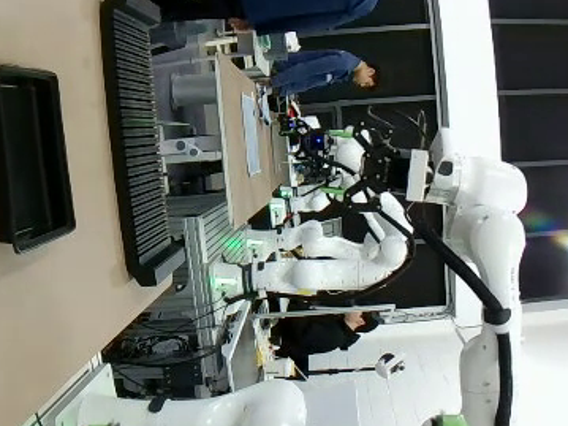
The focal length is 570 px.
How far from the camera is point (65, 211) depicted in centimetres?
64.9

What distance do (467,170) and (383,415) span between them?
3.640 meters

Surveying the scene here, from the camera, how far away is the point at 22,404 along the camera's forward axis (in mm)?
545

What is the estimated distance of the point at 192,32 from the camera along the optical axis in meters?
3.621

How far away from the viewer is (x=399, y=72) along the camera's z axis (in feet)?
17.150

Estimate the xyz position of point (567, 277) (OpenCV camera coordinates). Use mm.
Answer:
(2866, 621, 5279)

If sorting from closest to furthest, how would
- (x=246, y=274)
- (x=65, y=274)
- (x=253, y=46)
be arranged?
(x=65, y=274) → (x=246, y=274) → (x=253, y=46)

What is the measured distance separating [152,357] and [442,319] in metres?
3.837

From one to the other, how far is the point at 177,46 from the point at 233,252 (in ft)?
6.133

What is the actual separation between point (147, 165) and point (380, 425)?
358.7 centimetres

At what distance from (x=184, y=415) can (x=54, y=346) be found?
1.180 feet

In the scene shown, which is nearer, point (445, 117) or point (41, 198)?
point (41, 198)

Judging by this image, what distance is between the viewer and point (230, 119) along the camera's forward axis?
2.062m

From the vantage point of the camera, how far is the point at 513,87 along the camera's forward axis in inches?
199.66

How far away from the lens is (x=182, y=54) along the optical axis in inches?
144.71

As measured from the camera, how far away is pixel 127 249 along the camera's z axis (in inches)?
35.22

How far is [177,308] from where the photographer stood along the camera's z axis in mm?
1993

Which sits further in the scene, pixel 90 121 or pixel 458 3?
pixel 458 3

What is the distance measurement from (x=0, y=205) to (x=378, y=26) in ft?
16.723

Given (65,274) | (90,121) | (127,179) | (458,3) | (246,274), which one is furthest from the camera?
(458,3)

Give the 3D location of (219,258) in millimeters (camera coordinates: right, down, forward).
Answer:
(-241, 169, 2108)

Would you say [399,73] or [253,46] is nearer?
[253,46]

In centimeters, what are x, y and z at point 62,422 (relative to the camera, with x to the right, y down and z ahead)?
(-36.6, 34.0, 84.9)
